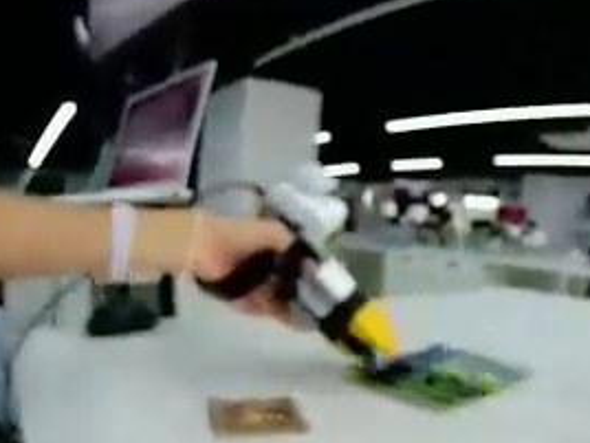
When you look at this picture and think about how far things are from the camera, which would you say is nearer, point column 201, row 87 or point column 247, row 256?
Answer: point column 247, row 256
What depth does the camera see point column 309, row 210 at (centimeters)? Just the number.
Answer: 46.8
Where along the depth axis is point column 302, row 199, counting from the camera (centimeters)? Just the number.
Answer: 47.9
